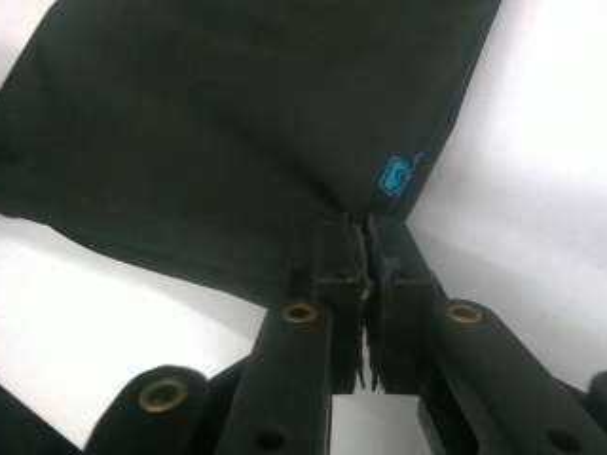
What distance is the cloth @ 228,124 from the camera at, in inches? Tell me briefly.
The cloth @ 228,124 appears at a camera distance of 6.5 inches.
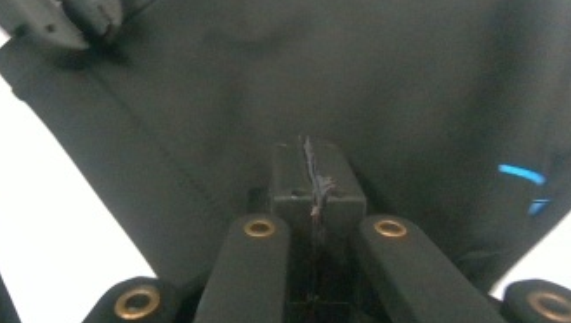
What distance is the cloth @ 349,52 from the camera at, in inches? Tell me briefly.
The cloth @ 349,52 appears at a camera distance of 5.8 inches.
